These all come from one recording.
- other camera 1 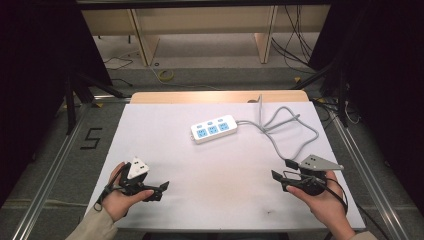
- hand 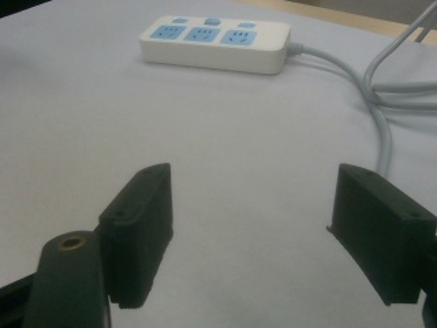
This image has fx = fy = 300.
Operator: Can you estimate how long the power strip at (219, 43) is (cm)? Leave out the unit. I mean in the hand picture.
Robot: 16.3
